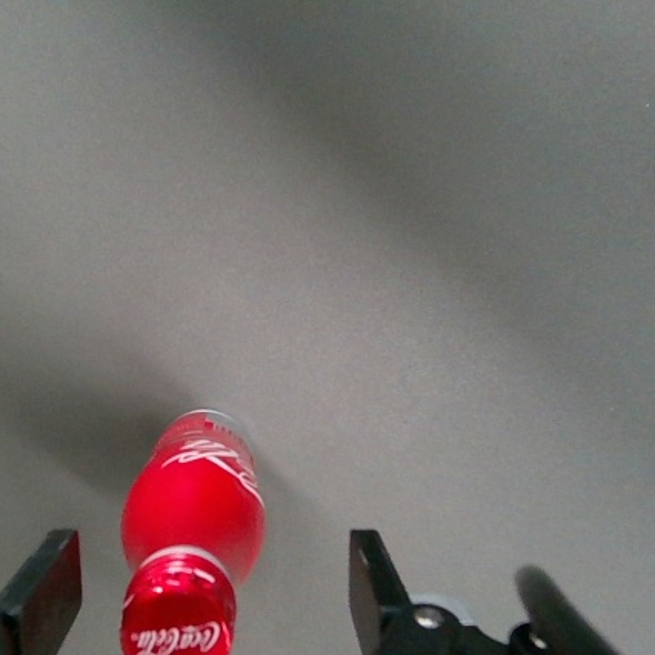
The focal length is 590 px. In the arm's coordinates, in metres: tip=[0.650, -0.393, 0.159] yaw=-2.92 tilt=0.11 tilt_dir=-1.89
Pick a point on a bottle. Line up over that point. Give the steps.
Bottle: pixel (188, 558)
Spot straight below the gripper: (206, 550)
Error right in the picture ≈ -0.004 m
Error up in the picture ≈ 0.002 m
Picture right, in the arm's axes = (cos(yaw), sin(yaw)) = (cos(-2.92), sin(-2.92)) = (-0.976, -0.220)
Picture up, in the arm's axes = (-sin(yaw), cos(yaw)) = (0.220, -0.976)
Move = error right × picture right + error up × picture up = -0.004 × (-0.976, -0.220) + 0.002 × (0.220, -0.976) = (0.004, -0.001) m
Target = tip + move = (0.650, -0.393) + (0.004, -0.001) = (0.654, -0.394) m
Length of the move = √(0.004² + (-0.001)²) = 0.004 m
Already lined up (within 0.02 m)? 0.004 < 0.02, so yes
